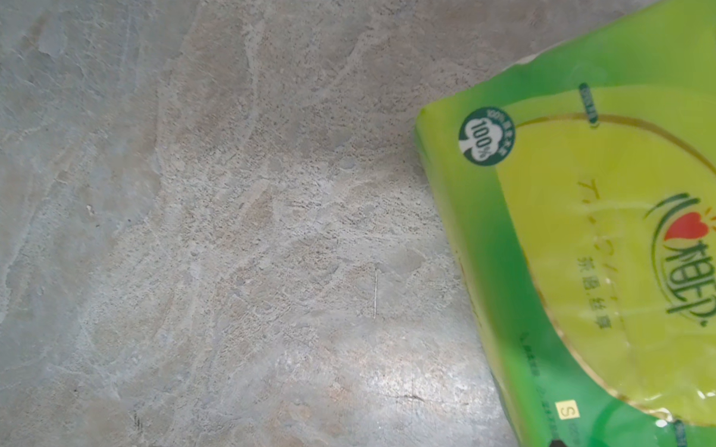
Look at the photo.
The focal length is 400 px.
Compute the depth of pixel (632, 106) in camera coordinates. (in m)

From the lens, pixel (632, 106) is about 0.107 metres away.

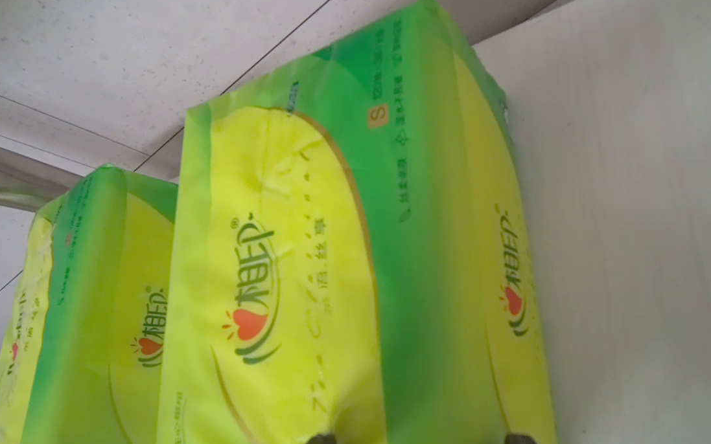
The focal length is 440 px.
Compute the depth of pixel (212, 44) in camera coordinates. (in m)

From the lens, pixel (212, 44) is about 0.266 metres away.

